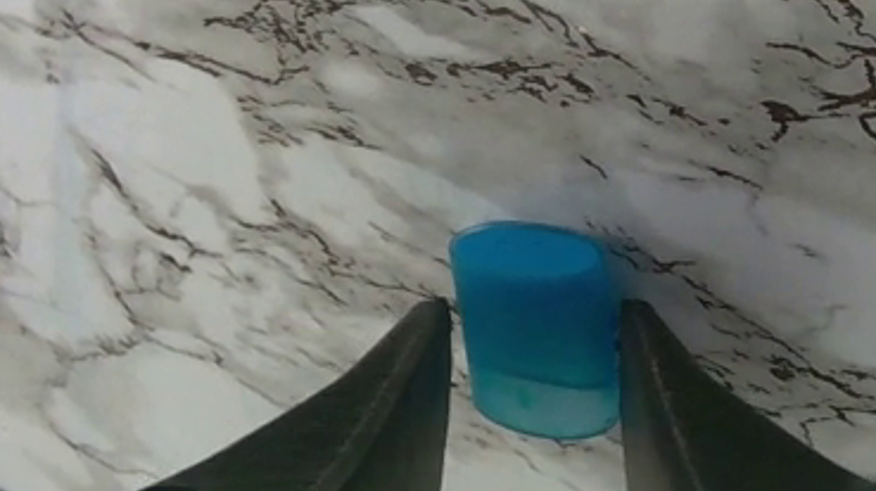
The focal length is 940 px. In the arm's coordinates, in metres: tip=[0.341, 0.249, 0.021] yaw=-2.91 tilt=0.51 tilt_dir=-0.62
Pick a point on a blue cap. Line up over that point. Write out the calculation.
Blue cap: at (535, 290)
Spot straight below the gripper: (533, 325)
Offset right in the picture ≈ 0.003 m
Offset up in the picture ≈ 0.011 m
Picture right, in the arm's axes = (cos(yaw), sin(yaw)) = (cos(-2.91), sin(-2.91)) = (-0.973, -0.230)
Picture up, in the arm's axes = (-sin(yaw), cos(yaw)) = (0.230, -0.973)
Move = offset right × picture right + offset up × picture up = 0.003 × (-0.973, -0.230) + 0.011 × (0.230, -0.973) = (0.000, -0.011) m
New position = tip + move = (0.341, 0.249) + (0.000, -0.011) = (0.341, 0.238) m
Length of the move = √(0.000² + (-0.011)²) = 0.011 m
Lined up already (within 0.02 m)? 0.011 < 0.02, so yes
